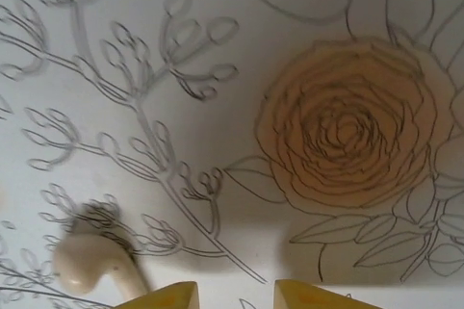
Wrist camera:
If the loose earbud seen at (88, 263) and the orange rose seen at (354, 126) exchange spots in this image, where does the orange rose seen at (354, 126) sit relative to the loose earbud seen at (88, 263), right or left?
left

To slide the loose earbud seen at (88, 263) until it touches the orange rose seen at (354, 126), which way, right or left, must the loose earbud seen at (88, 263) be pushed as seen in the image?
right

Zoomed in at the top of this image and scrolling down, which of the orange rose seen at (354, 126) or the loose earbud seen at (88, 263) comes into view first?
the orange rose

